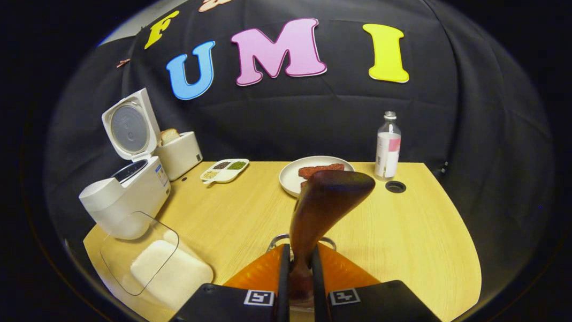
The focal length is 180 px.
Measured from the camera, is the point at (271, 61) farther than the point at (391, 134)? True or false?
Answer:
true
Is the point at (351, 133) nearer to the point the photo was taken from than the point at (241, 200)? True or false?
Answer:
false
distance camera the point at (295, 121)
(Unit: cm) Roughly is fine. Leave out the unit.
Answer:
63
